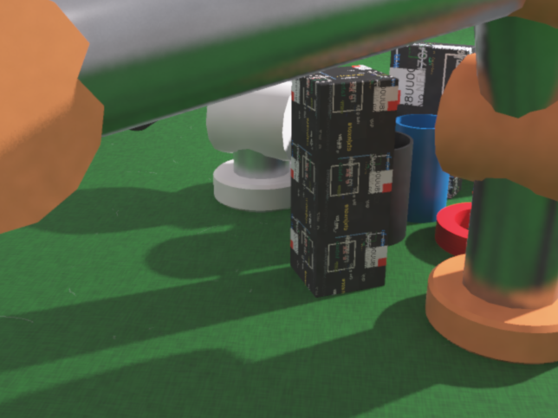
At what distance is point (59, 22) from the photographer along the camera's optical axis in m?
0.27

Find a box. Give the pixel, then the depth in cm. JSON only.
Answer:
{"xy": [341, 177], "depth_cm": 56.6}

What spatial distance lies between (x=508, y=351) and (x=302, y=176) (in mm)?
226

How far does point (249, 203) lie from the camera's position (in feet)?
2.59

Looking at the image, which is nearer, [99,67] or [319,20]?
[99,67]

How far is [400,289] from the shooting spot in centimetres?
61.9

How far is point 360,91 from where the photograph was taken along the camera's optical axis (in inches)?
21.35

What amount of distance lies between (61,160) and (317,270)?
34.5cm

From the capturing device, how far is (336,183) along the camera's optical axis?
56.7cm

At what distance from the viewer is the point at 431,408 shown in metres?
0.46

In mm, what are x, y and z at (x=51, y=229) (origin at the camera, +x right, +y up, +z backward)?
(-262, -24, -748)

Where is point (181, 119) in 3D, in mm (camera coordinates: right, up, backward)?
(-181, 165, -1208)

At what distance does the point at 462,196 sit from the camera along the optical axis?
0.84m

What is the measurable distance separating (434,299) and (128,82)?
34.8cm

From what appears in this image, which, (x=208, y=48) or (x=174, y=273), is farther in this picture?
(x=174, y=273)

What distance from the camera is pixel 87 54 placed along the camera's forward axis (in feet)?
0.92

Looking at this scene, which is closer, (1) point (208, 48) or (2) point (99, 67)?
(2) point (99, 67)

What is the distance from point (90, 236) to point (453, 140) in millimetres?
423
